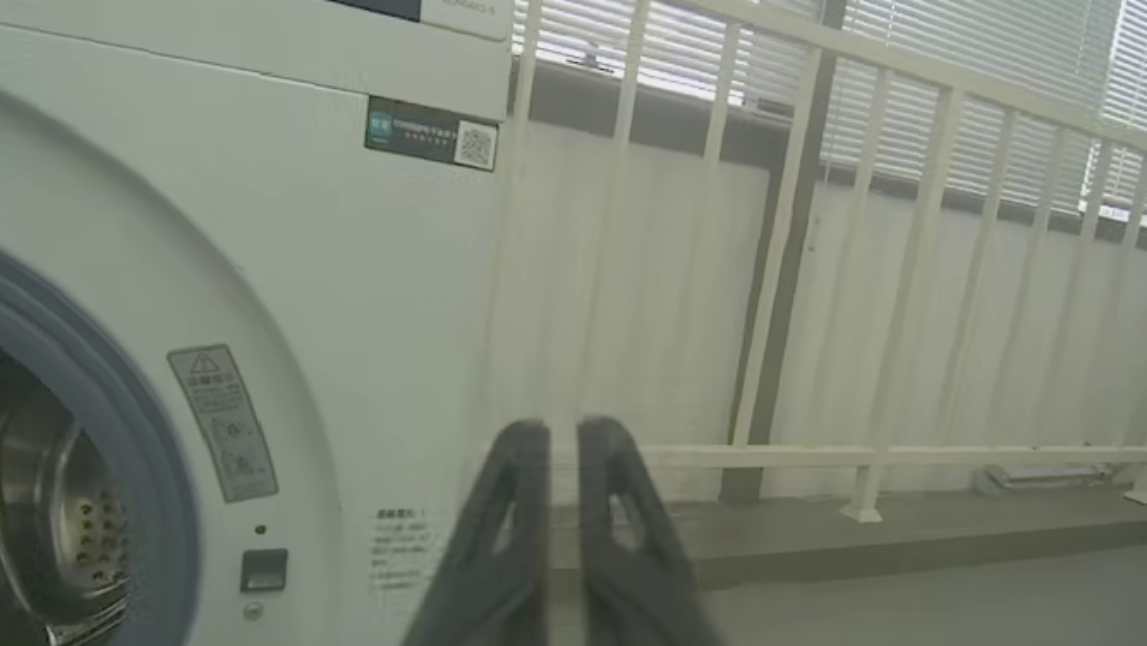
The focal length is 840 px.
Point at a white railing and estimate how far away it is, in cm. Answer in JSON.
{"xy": [1065, 335], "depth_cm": 223.7}
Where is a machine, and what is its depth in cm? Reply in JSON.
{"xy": [6, 9], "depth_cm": 32.1}
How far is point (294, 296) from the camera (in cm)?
39.2
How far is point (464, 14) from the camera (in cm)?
40.1
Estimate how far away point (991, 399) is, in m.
2.141
